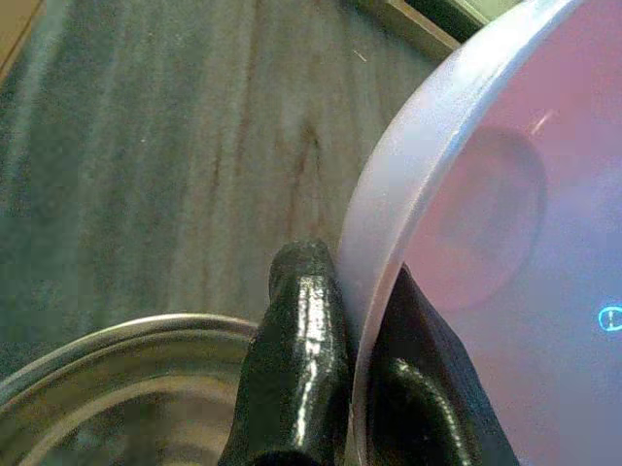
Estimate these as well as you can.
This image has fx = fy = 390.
<question>How distant is the spot at pixel (501,251) from the spot at pixel (308,270) (centimeters)?</question>
<answer>10.2 cm</answer>
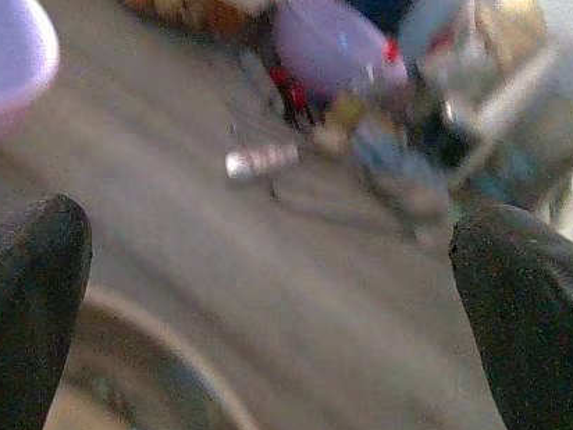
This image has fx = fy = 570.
<question>How distant is the spot at pixel (291,141) from the spot at pixel (557,386) (centimeters)?</question>
<answer>31.9 cm</answer>
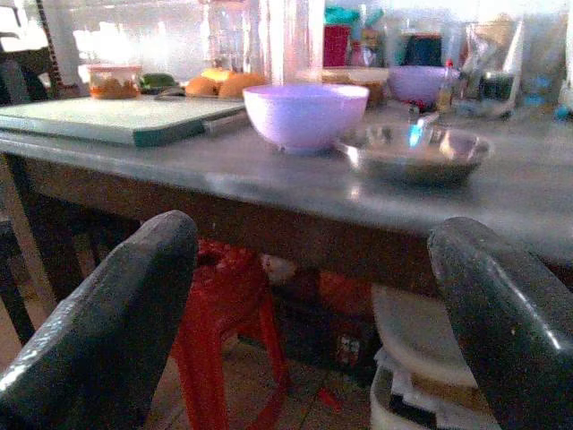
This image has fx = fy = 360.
<question>How distant is the spot at pixel (525,210) from the spot at pixel (298,72) (centimeters)?</question>
<answer>41.8 cm</answer>
